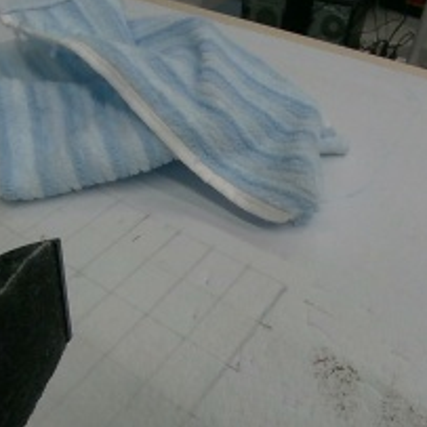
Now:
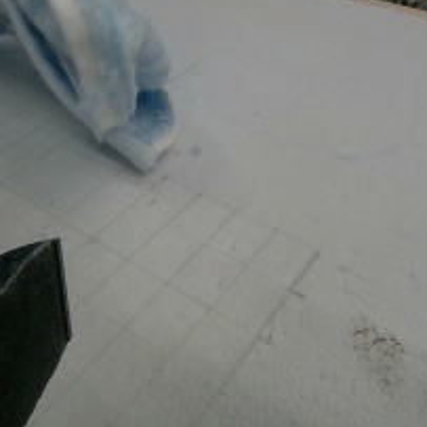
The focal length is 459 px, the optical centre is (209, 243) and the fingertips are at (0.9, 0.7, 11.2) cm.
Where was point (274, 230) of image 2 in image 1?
[246, 266]
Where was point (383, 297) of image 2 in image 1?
[343, 329]
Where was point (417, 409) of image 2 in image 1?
out of view
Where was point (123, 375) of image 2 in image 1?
[102, 399]
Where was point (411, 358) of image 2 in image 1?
[365, 385]
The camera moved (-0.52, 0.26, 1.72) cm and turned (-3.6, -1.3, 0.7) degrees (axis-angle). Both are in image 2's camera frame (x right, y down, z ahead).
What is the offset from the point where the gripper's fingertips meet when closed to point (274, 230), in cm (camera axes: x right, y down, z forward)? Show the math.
Same point in image 1: (246, 266)
Lens distortion: small
With the camera's turn undone = (246, 266) rotated by (3.6, 1.3, -0.7) degrees = (257, 237)
Parallax in x = 257 - 274 = -17 px
Pixels from centre = 257 - 209 = 48 px
Depth = (focal length × move right - pixels from centre × move ahead) / parallax = (459 × (-0.52) - 48 × 1.72) / (-17) = (-238.68 - 82.56) / (-17) = -321.24 / (-17) = 18.9 cm
Right of the camera = (x - centre x) × depth / focal length = (274 - 209) × 18.9 / 459 = 2.7 cm
Down from the camera = (y - centre y) × depth / focal length = (230 - 243) × 18.9 / 459 = -0.5 cm
Offset = (right, down, depth) - fingertips = (2.7, -0.5, 18.9) - (0.9, 0.7, 11.2) = (1.8, -1.2, 7.7) cm
If I closed now, would that point be between the fingertips? no
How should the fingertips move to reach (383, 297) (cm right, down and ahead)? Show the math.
Same point in image 1: (343, 329)
Lens distortion: small
With the camera's turn undone = (343, 329) rotated by (3.6, 1.3, -0.7) degrees = (354, 298)
Parallax in x = 354 - 383 = -29 px
Pixels from centre = 354 - 209 = 145 px
Depth = (focal length × move right - pixels from centre × move ahead) / parallax = (459 × (-0.52) - 145 × 1.72) / (-29) = (-238.68 - 249.4) / (-29) = -488.08 / (-29) = 16.8 cm
Right of the camera = (x - centre x) × depth / focal length = (383 - 209) × 16.8 / 459 = 6.4 cm
Down from the camera = (y - centre y) × depth / focal length = (297 - 243) × 16.8 / 459 = 2.0 cm
Offset = (right, down, depth) - fingertips = (6.4, 2.0, 16.8) - (0.9, 0.7, 11.2) = (5.5, 1.3, 5.6) cm
If I closed now, would that point be between the fingertips? no
